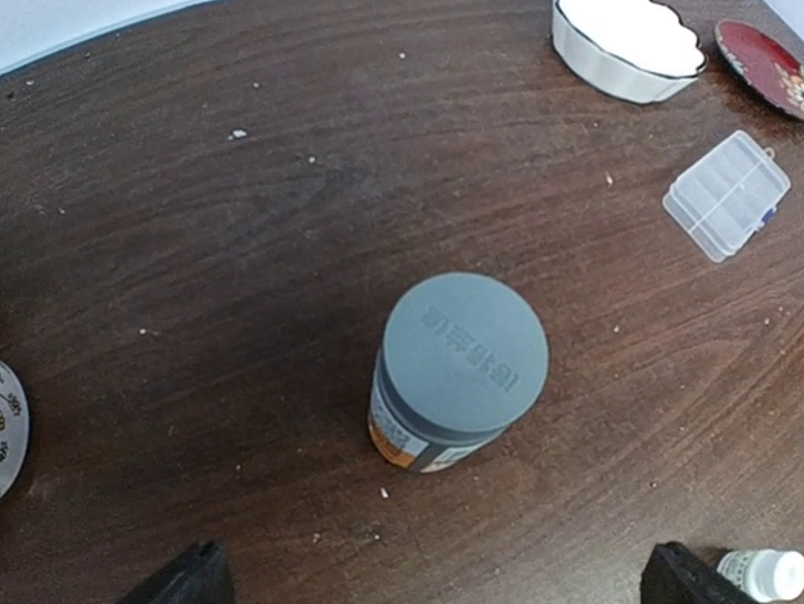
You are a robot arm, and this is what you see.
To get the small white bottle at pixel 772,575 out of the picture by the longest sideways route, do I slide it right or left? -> left
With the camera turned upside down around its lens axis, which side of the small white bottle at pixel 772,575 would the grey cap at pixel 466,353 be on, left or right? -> right
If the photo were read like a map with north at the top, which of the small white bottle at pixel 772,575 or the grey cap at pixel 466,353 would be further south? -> the small white bottle
